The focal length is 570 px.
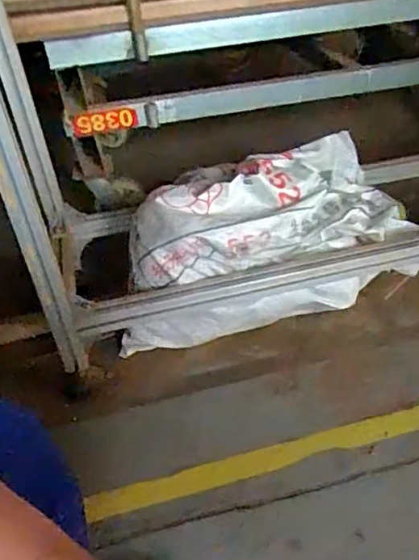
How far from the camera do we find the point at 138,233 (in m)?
1.00

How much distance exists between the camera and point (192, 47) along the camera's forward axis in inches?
45.82

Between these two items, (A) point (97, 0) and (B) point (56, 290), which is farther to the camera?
(A) point (97, 0)

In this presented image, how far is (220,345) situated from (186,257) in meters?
0.20

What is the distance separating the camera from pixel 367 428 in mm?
885

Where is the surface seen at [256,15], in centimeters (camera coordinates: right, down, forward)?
(8.9, -48.5, 108.4)

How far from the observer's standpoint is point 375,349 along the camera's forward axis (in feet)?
3.39

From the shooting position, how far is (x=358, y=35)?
4.033 feet

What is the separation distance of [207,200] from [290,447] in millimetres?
422

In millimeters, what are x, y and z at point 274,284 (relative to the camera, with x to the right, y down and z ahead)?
(114, 10, 1002)

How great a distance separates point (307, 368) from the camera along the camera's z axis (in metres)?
1.02

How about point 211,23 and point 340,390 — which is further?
point 211,23

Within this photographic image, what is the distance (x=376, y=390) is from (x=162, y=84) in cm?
112.1

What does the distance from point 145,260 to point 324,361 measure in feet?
1.20

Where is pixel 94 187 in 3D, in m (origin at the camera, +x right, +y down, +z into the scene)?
(-0.266, -0.215, 1.391)

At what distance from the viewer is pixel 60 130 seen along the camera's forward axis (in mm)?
1316

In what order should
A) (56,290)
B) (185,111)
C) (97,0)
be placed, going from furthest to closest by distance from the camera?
(185,111) > (97,0) > (56,290)

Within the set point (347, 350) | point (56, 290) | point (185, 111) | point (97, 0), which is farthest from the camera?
point (185, 111)

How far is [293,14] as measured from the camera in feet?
3.57

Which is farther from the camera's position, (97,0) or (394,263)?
(97,0)

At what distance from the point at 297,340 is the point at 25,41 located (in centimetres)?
78.7

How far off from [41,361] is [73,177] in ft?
1.65

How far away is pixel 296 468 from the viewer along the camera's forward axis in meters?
0.86
